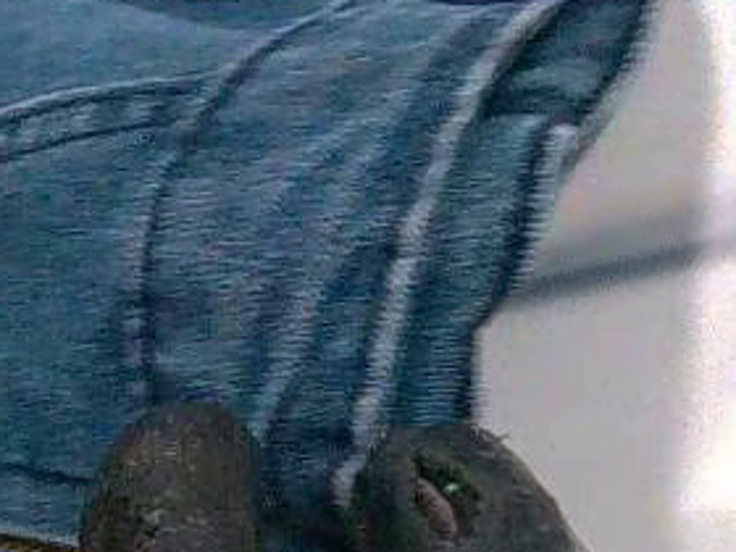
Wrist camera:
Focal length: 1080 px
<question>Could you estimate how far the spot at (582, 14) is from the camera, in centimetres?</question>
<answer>12.8 centimetres</answer>
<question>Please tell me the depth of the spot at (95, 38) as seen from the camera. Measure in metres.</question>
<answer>0.151 metres</answer>
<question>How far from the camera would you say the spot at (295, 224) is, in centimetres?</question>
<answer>11.7 centimetres</answer>
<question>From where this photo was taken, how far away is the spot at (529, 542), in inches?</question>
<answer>2.9 inches</answer>
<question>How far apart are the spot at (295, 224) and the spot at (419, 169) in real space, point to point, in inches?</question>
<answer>0.6 inches</answer>
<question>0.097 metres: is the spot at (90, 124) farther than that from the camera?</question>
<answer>yes</answer>
